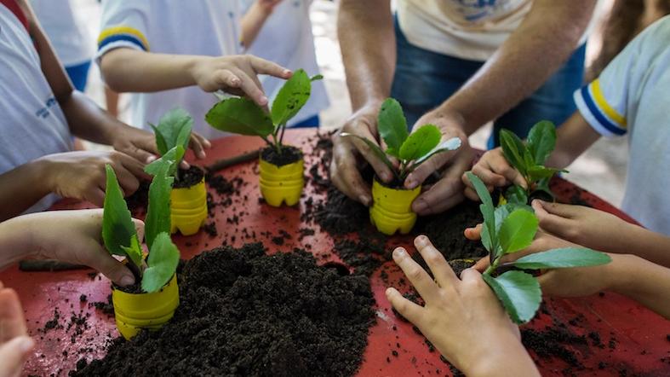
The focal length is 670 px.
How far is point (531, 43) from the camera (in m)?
0.968
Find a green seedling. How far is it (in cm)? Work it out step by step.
Position in the image: (514, 240)
Opposite edges: (468, 171), (541, 299)
Size in pixels = √((541 - 468)² + (299 - 171)²) = 147 px
Real size ≈ 13.6 cm
Depth = focal length × real size / size in pixels = 670 × 13.6 / 147 = 62.0 cm
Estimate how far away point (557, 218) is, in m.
0.711
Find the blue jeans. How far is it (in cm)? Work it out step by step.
Position in the image: (454, 72)
Opposite edges: (394, 77), (573, 102)
Size in pixels = √((573 - 394)² + (102 - 77)²) = 181 px
Real size ≈ 32.8 cm
Depth = focal length × real size / size in pixels = 670 × 32.8 / 181 = 121.4 cm
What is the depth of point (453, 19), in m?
1.138
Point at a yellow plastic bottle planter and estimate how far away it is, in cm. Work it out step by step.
Position in the image: (145, 309)
Opposite edges: (116, 319), (178, 296)
Size in pixels = √((178 - 116)² + (319 - 296)²) = 66 px
Real size ≈ 6.3 cm
Depth = focal length × real size / size in pixels = 670 × 6.3 / 66 = 64.0 cm
